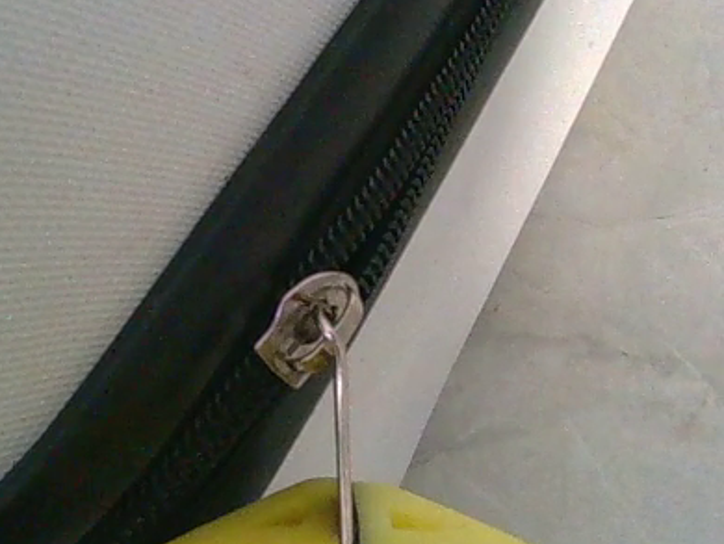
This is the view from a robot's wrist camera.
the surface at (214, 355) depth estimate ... 79 mm
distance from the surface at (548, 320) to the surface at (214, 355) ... 146 mm
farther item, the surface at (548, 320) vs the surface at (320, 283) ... the surface at (548, 320)
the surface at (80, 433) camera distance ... 70 mm
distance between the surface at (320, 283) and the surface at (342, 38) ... 27 mm
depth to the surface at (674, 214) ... 213 mm
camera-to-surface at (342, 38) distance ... 79 mm
